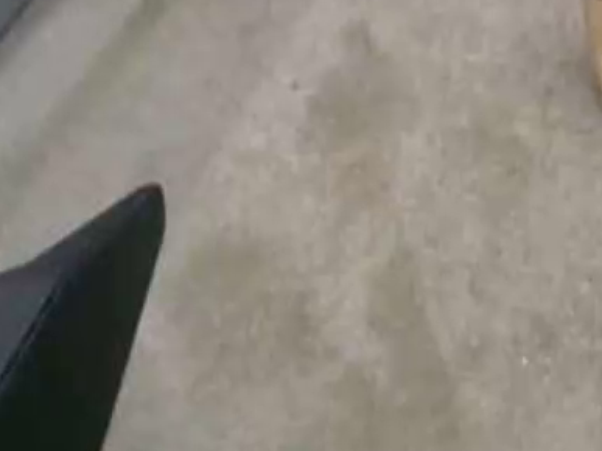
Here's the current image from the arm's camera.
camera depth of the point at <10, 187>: 27.1 inches
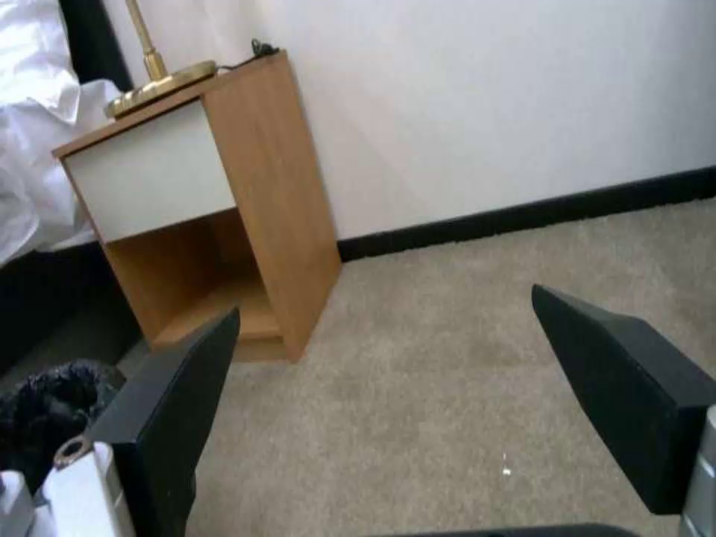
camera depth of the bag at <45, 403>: 16.6 inches
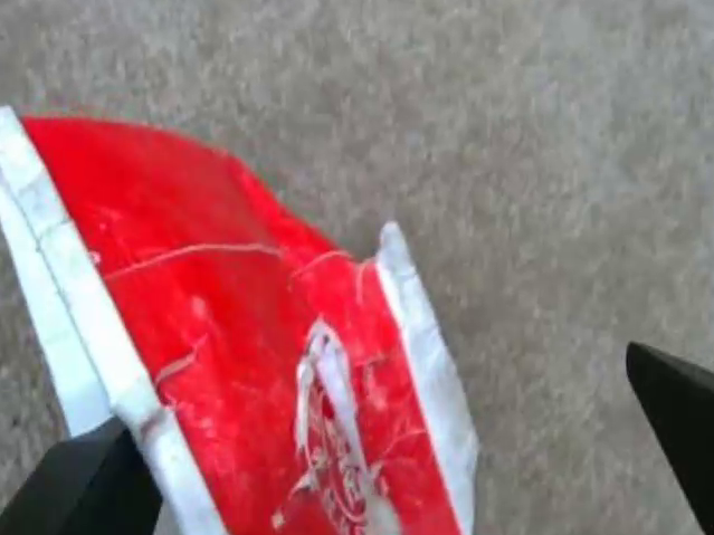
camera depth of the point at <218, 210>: 4.9 inches
